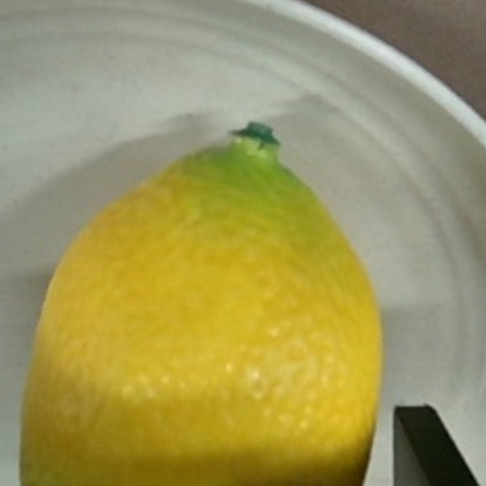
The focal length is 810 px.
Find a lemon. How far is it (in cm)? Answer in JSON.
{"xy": [208, 367], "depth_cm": 12.7}
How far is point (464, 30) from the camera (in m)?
0.156
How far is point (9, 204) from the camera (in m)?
0.169
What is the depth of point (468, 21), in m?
0.155
